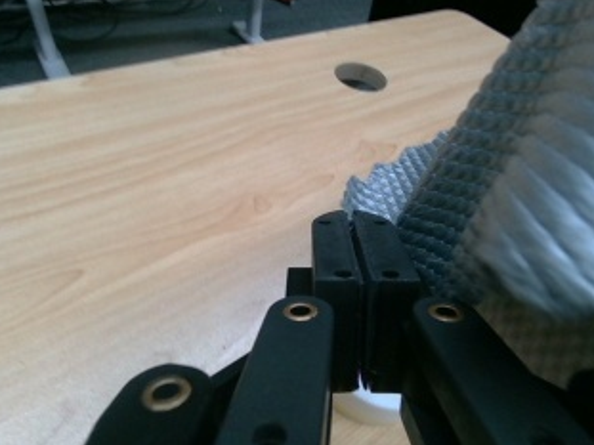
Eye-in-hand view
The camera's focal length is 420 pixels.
<question>The surface at [199, 310] or the cloth @ [560, 155], which one's closer?</question>
<answer>cloth @ [560, 155]</answer>
<question>Along the viewing direction, how far away is the surface at [155, 306] (cm)?</question>
<answer>20</answer>
<question>How far away from the viewer does the surface at [0, 84] sit (cm)?</question>
<answer>127</answer>
<question>What is the depth value of the surface at [279, 102] (cm)?</question>
<answer>33</answer>
<question>Estimate the camera's range to the surface at [524, 262]. Measure in cm.</question>
<answer>7</answer>
<question>Find the distance between the surface at [361, 90] and the camera. Measure in cm.</question>
<answer>37</answer>
<question>At what distance from the camera does the surface at [167, 105] appear (cm)?</question>
<answer>31</answer>
